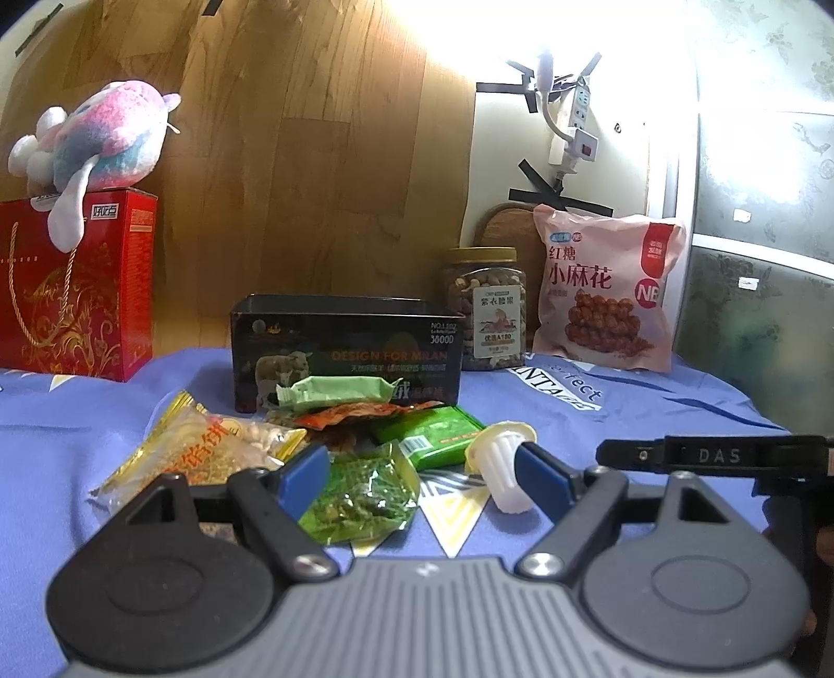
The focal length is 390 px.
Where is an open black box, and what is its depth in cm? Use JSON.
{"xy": [346, 346], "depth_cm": 31.6}
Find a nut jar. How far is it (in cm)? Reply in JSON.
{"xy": [487, 310], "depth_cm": 47.2}
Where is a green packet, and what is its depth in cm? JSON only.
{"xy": [438, 430], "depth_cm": 27.5}
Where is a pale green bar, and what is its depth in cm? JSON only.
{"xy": [339, 389], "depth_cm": 27.6}
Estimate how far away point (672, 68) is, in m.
0.506
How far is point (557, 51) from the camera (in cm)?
48.1
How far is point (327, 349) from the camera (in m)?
0.311
